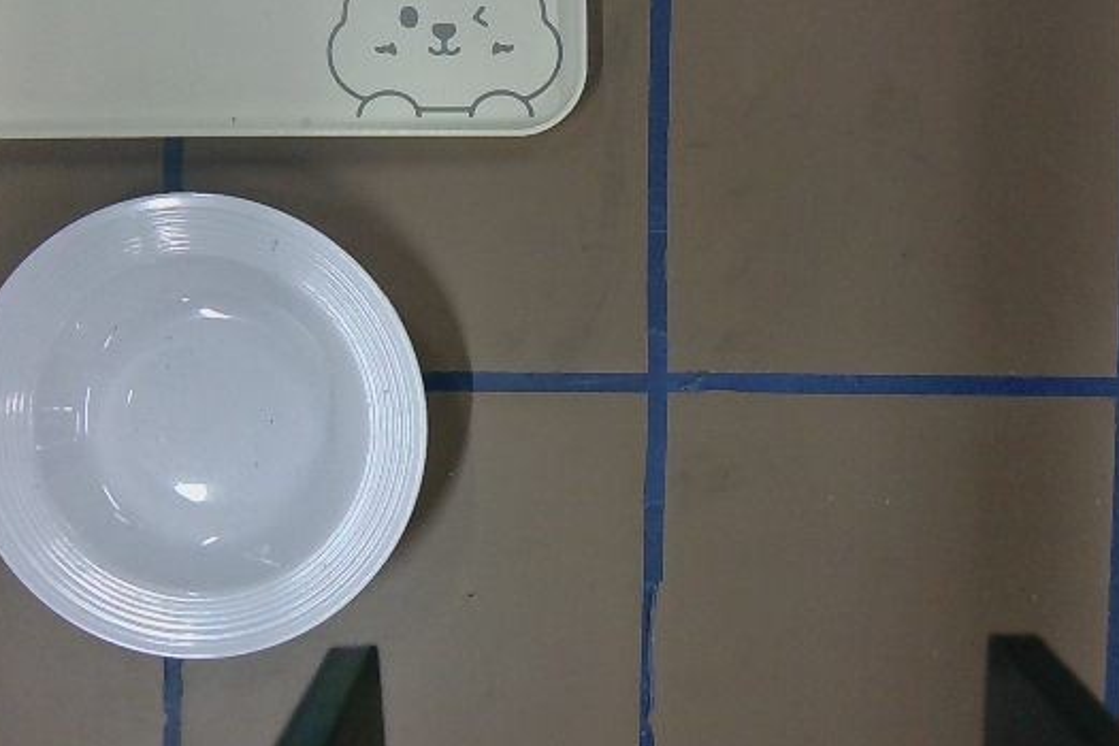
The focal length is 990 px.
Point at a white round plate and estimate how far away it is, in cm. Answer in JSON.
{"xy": [188, 423], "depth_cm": 50.0}
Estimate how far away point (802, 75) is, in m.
0.500
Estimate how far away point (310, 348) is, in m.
0.494
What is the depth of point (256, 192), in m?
0.502
